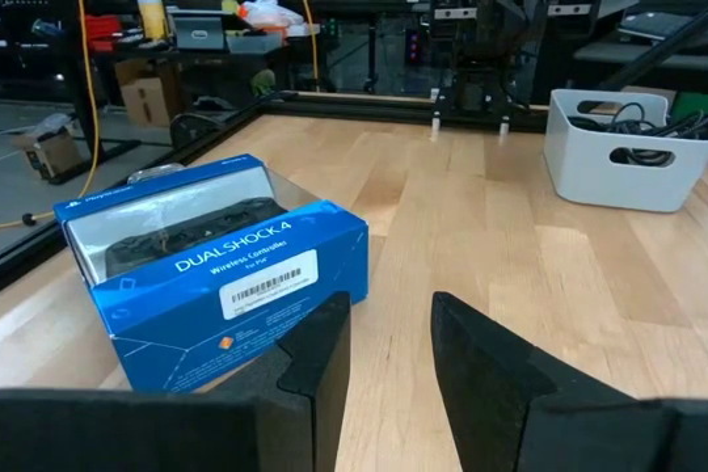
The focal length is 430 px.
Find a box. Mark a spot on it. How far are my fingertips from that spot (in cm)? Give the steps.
Where the fingertips would meet: pixel (390, 314), depth ≈ 11.0 cm
Box: pixel (211, 266), depth ≈ 25.4 cm
Forward = object depth − fingertip depth = 25.4 − 11.0 = 14.4 cm
Right of the fingertips ≈ -9.4 cm
Down from the fingertips ≈ -0.3 cm
Straight-line distance = √(forward² + right² + down²) = √(14.4² + (-9.4)² + (-0.3)²) = 17.2 cm
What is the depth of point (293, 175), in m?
0.537
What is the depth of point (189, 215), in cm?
35.3
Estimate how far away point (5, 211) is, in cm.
231.2
